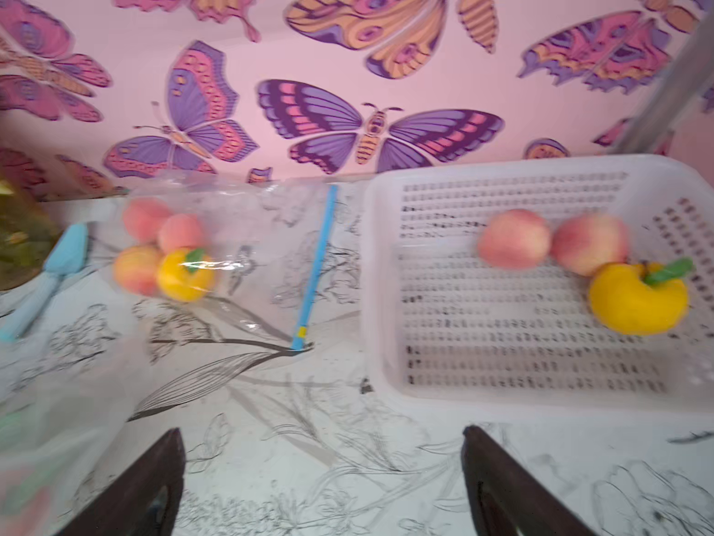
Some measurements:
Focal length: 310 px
Input: For someone behind the camera facing the same way, is the white basket near (490, 341) on their right-hand side?
A: no
B: yes
Output: B: yes
Input: If the camera swivels sideways, in which direction, right or left, is the yellow fruit near (639, 309) lost before it is ever centred?
A: right
B: left
Output: B: left
